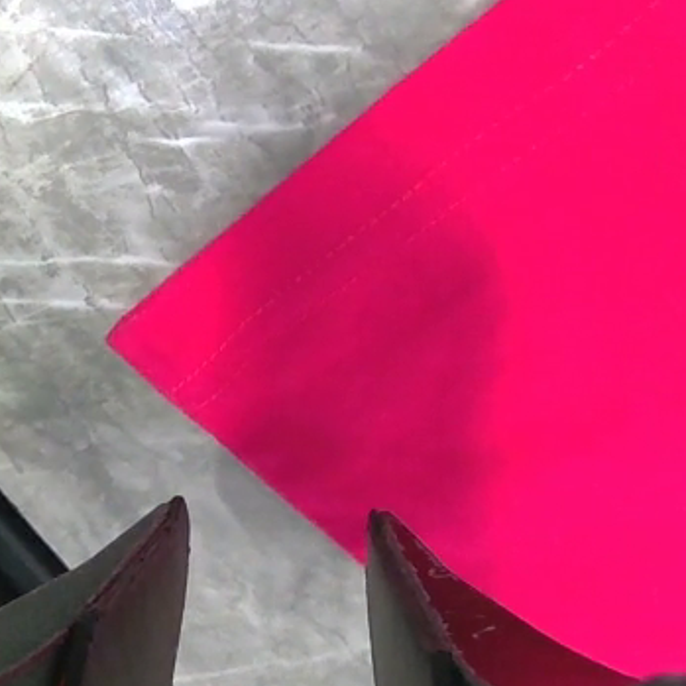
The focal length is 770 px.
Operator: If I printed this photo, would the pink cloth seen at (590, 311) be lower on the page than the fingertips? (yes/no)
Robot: No
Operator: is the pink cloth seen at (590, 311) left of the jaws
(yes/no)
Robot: No
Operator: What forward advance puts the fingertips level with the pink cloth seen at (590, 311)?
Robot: 2.2cm
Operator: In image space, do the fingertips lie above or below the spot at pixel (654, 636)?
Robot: Above
